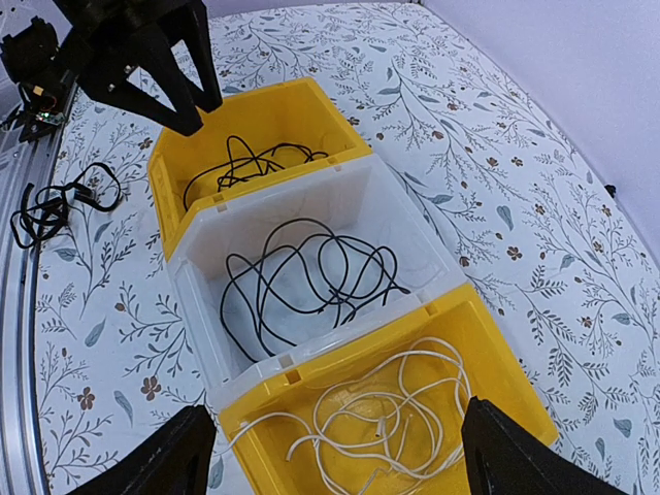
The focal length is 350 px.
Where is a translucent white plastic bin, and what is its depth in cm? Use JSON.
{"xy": [356, 196], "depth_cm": 27.9}
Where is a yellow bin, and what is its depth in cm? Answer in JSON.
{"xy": [294, 112], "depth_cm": 33.4}
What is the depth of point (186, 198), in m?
0.322
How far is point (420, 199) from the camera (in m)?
0.346
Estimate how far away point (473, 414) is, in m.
0.092
